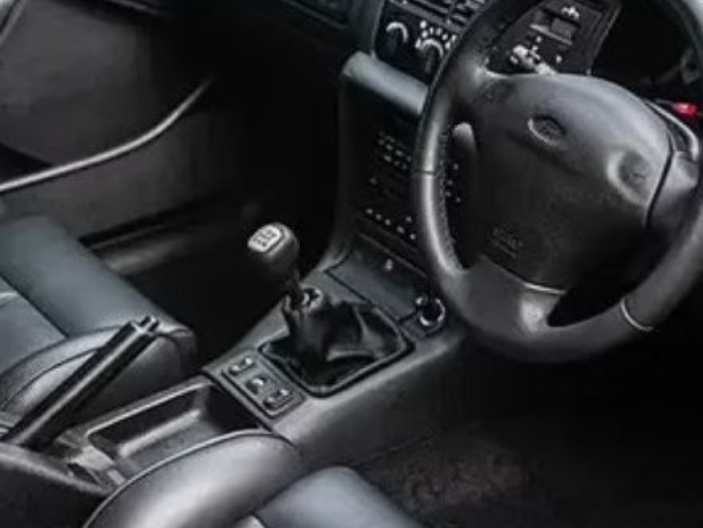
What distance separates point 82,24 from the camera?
293cm

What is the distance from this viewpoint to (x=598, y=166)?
1838 millimetres

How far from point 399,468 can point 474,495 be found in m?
0.12

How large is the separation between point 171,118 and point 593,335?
54.9 inches

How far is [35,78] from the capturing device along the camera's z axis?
9.47 feet

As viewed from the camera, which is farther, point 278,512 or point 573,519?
point 573,519

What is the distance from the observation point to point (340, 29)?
2.63 metres

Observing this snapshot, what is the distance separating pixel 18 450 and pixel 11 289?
56cm

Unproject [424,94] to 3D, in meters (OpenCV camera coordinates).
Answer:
(0.10, -0.23, 2.44)

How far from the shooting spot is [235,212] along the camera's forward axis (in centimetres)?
309

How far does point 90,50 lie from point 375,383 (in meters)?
0.88

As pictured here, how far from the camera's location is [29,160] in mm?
2918

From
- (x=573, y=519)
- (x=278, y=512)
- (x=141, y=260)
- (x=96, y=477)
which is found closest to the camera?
(x=278, y=512)

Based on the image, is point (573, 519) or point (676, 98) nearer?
point (676, 98)

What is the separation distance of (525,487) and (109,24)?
1.06m

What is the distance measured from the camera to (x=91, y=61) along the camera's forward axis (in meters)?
2.95

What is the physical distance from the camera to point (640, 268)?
1865 millimetres

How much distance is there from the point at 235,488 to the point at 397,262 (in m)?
0.88

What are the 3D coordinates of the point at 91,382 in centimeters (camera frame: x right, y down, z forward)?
(-32, 15, 215)

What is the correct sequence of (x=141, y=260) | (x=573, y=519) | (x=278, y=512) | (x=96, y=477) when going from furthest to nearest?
(x=141, y=260), (x=573, y=519), (x=96, y=477), (x=278, y=512)

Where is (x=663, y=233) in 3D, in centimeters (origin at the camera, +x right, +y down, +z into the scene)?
(32, -3, 181)

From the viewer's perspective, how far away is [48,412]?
6.98 feet

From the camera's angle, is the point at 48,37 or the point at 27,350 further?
the point at 48,37
